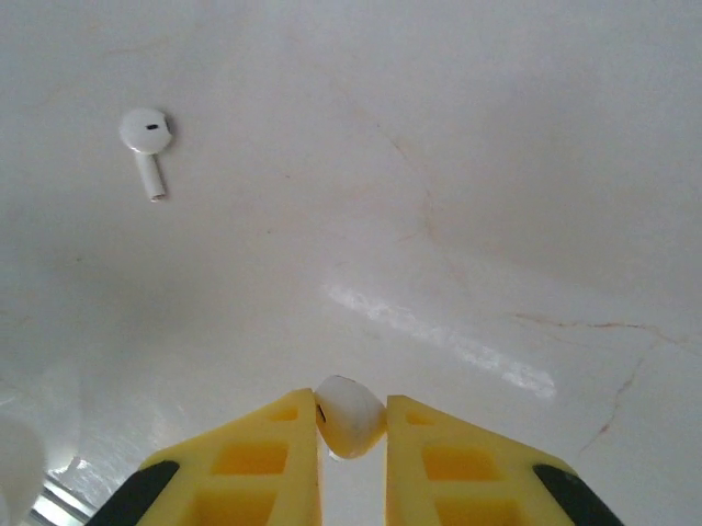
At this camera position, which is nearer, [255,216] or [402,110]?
[402,110]

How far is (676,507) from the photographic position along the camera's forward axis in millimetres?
130

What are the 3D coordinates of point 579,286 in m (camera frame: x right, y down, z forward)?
(0.065, 0.007, 0.121)

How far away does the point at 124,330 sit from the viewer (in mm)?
196

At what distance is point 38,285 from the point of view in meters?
0.21

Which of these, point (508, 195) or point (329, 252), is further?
point (329, 252)

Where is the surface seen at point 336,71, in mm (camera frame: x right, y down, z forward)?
(-4, -57, 127)

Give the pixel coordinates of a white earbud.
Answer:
(350, 418)

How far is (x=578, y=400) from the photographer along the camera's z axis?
13.1 cm

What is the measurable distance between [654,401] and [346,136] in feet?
0.39

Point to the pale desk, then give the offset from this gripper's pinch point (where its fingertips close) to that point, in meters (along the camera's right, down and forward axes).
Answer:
[494,164], offset (0.039, -0.061, 0.026)

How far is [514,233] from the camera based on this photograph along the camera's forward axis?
12.3 centimetres

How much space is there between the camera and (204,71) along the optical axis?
0.14m

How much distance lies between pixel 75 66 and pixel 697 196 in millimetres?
206

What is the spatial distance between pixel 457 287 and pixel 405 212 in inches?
1.13

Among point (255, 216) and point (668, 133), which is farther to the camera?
point (255, 216)

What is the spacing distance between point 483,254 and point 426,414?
0.204ft

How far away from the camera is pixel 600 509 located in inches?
2.12

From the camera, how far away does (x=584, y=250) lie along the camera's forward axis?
11.8 cm
